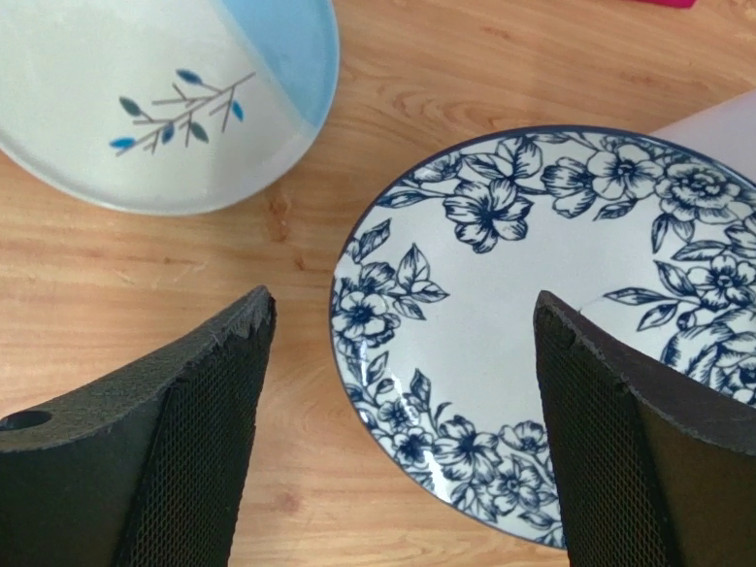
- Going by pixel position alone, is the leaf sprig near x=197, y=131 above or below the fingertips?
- In the camera image, the leaf sprig near x=197, y=131 is above the fingertips.
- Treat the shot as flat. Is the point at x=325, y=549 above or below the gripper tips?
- The point at x=325, y=549 appears below the gripper tips in the shot.
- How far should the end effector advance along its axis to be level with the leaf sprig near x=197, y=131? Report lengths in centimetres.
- Projected onto the approach axis, the distance from the fingertips to the leaf sprig near x=197, y=131 comes to 18.9cm.
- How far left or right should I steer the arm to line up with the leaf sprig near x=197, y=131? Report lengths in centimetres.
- The TCP must translate sideways to align with the leaf sprig near x=197, y=131, by 12.0cm left.
